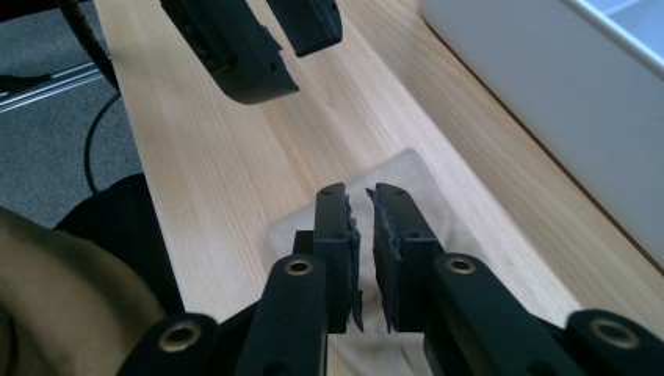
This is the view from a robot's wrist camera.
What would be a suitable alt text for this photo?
A black robotic gripper reaches over a pale piece of fabric on a light wooden table.

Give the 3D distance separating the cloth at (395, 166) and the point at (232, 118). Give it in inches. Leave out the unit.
4.3

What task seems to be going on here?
Possibly handling or folding a cloth

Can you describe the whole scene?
A black gripper with worn-looking jaws points down at a pale, flat piece of fabric on a light wooden table, and part of another black gripper-like device shows at the top. A white container sits at the right. At the left, there is a grey floor with a black cable, and what looks like part of a person in brownish clothing.

